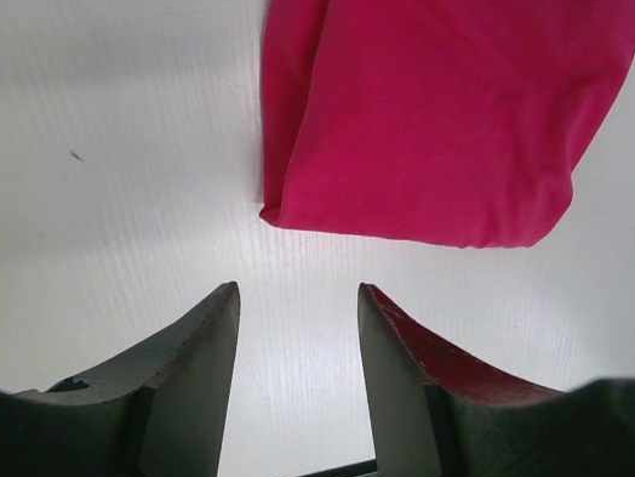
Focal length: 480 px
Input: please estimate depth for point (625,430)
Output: Approx. 0.033 m.
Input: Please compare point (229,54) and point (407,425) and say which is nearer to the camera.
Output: Point (407,425).
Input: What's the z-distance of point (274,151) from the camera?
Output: Approx. 0.262 m.
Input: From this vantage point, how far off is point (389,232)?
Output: Approx. 0.260 m.
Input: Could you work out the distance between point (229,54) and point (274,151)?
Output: Approx. 0.055 m.
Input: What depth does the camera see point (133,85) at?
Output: Approx. 0.240 m.
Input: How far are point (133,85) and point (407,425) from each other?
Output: Approx. 0.221 m.
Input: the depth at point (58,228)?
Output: Approx. 0.258 m.
